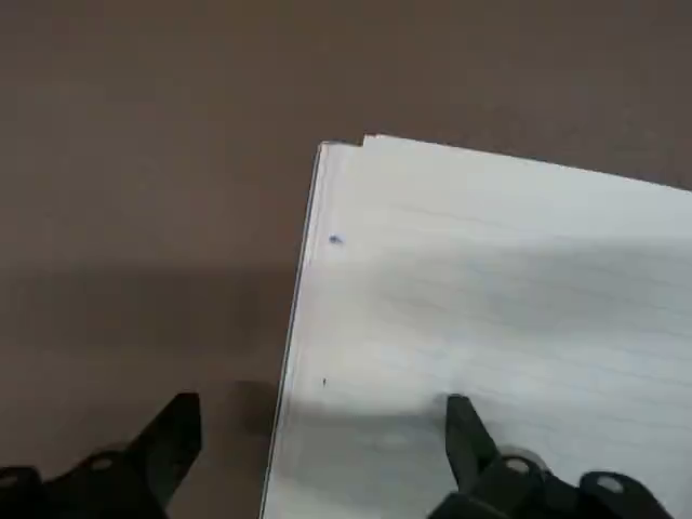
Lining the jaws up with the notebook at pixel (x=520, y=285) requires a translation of 2.7 inches right and 1.7 inches up.
